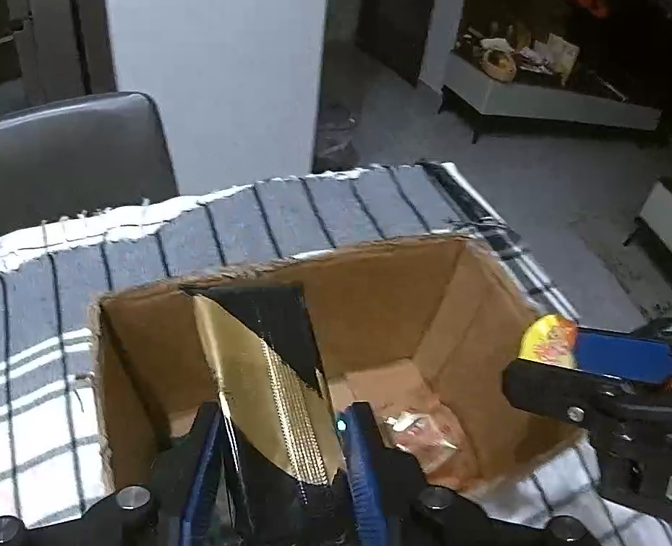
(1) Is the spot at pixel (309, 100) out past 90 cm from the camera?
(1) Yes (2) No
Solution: 1
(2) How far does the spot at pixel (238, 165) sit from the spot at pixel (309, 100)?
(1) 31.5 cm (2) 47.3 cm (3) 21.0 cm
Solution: 1
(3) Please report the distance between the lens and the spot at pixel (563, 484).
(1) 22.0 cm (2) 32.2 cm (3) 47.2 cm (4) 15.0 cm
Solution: 2
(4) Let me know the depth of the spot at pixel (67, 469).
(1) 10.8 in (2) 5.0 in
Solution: 1
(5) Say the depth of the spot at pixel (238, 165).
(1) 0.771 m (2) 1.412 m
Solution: 2
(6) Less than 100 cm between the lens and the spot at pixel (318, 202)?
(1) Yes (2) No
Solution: 1
